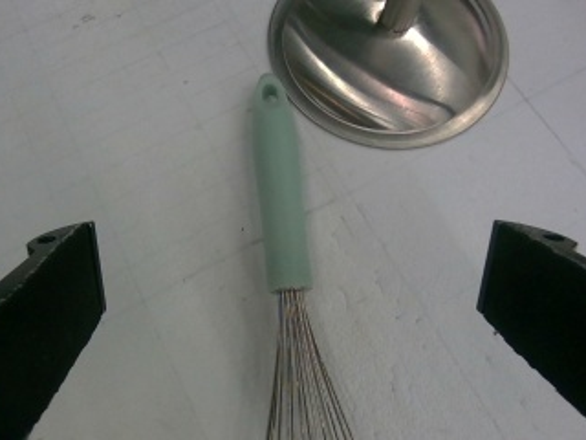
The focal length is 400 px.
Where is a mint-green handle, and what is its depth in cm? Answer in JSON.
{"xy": [275, 140], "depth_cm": 20.9}
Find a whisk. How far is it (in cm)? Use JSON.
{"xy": [308, 417], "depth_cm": 19.4}
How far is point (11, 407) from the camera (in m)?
0.06
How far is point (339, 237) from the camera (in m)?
0.22
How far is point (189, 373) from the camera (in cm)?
20.1
